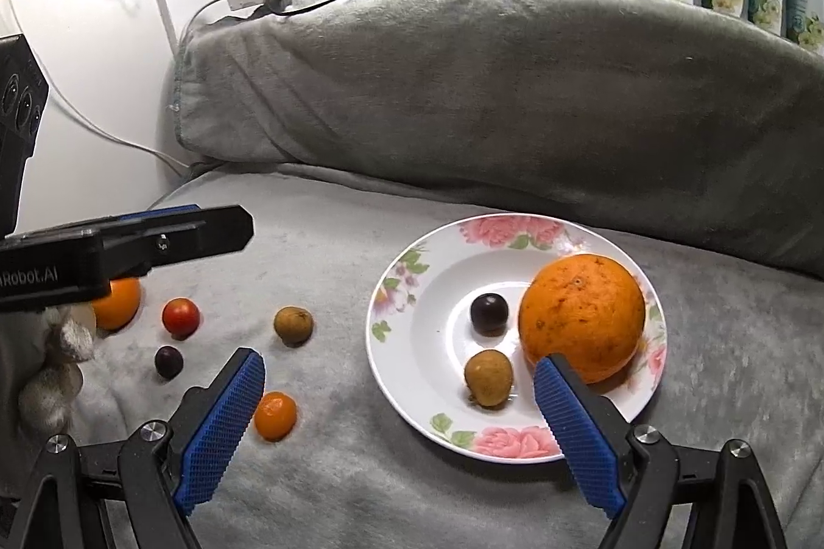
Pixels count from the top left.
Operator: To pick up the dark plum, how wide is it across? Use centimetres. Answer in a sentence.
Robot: It's about 2.4 cm across.
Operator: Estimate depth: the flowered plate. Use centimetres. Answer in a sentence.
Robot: The camera is 23.9 cm from the flowered plate.
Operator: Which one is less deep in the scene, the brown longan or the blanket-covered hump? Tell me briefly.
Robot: The brown longan.
